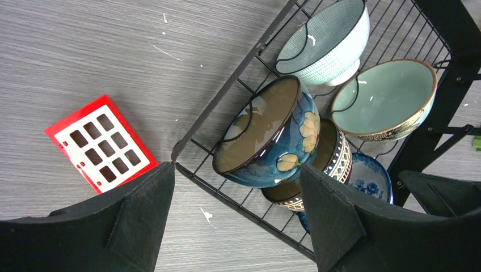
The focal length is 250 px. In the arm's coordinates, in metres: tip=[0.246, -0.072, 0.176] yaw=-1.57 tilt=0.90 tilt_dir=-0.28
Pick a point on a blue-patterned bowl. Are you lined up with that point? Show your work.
Blue-patterned bowl: at (268, 144)
Going straight down, the gripper lands at: (194, 149)
Gap right in the picture ≈ 0.046 m
Gap up in the picture ≈ 0.010 m
Picture right, in the arm's axes = (cos(yaw), sin(yaw)) = (cos(-1.57), sin(-1.57)) = (0.001, -1.000)
Picture up, in the arm's axes = (-sin(yaw), cos(yaw)) = (1.000, 0.001)
Move = gap right × picture right + gap up × picture up = 0.046 × (0.001, -1.000) + 0.010 × (1.000, 0.001) = (0.010, -0.046) m
New position = tip + move = (0.246, -0.072) + (0.010, -0.046) = (0.256, -0.118) m
Distance to move = √(0.010² + (-0.046)²) = 0.047 m
Lined up (within 0.02 m)? 0.047 ≥ 0.02, so no
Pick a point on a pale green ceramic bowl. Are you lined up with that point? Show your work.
Pale green ceramic bowl: at (389, 110)
Going straight down, the gripper lands at: (194, 149)
Gap right in the picture ≈ 0.229 m
Gap up in the picture ≈ 0.048 m
Picture right, in the arm's axes = (cos(yaw), sin(yaw)) = (cos(-1.57), sin(-1.57)) = (0.001, -1.000)
Picture up, in the arm's axes = (-sin(yaw), cos(yaw)) = (1.000, 0.001)
Move = gap right × picture right + gap up × picture up = 0.229 × (0.001, -1.000) + 0.048 × (1.000, 0.001) = (0.048, -0.229) m
New position = tip + move = (0.246, -0.072) + (0.048, -0.229) = (0.294, -0.301) m
Distance to move = √(0.048² + (-0.229)²) = 0.234 m
Lined up (within 0.02 m)? 0.234 ≥ 0.02, so no
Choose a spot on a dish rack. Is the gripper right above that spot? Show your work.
Dish rack: at (414, 33)
Going straight down, the gripper lands at: (194, 149)
Gap right in the picture ≈ 0.364 m
Gap up in the picture ≈ 0.185 m
Picture right, in the arm's axes = (cos(yaw), sin(yaw)) = (cos(-1.57), sin(-1.57)) = (0.001, -1.000)
Picture up, in the arm's axes = (-sin(yaw), cos(yaw)) = (1.000, 0.001)
Move = gap right × picture right + gap up × picture up = 0.364 × (0.001, -1.000) + 0.185 × (1.000, 0.001) = (0.185, -0.364) m
New position = tip + move = (0.246, -0.072) + (0.185, -0.364) = (0.431, -0.436) m
Distance to move = √(0.185² + (-0.364)²) = 0.408 m
Lined up (within 0.02 m)? 0.408 ≥ 0.02, so no
